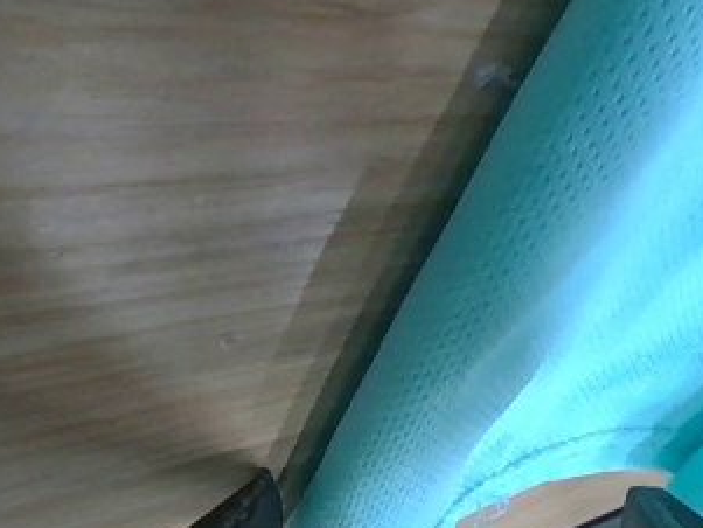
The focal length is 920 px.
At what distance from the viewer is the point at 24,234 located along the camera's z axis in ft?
0.272

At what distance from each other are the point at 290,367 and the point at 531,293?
1.30 inches

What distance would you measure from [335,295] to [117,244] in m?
0.032

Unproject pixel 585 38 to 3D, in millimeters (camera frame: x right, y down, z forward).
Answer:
(23, -22, 91)

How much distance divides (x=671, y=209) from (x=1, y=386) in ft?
0.291

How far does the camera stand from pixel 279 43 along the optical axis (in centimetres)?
7.9

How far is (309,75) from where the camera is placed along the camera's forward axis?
0.083 m

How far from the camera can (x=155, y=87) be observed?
7.7cm

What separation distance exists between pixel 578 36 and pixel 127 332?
0.181 feet

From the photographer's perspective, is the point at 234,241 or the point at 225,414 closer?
the point at 234,241

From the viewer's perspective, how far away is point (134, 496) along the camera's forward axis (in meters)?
0.131

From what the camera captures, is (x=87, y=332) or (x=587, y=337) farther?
(x=587, y=337)

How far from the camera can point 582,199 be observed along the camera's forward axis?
4.16 inches

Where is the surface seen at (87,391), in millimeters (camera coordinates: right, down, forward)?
(-29, 14, 105)

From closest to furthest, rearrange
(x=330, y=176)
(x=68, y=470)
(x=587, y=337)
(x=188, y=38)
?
(x=188, y=38) → (x=330, y=176) → (x=68, y=470) → (x=587, y=337)

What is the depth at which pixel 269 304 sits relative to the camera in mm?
108

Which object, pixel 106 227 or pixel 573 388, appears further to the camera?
pixel 573 388

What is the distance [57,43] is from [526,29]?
44mm

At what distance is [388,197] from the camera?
102 mm

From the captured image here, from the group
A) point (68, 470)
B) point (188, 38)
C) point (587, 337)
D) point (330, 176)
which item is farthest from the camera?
point (587, 337)

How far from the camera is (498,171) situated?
4.06 inches

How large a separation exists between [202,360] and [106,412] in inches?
0.49

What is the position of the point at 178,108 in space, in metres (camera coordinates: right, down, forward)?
(-0.014, -0.012, 0.080)
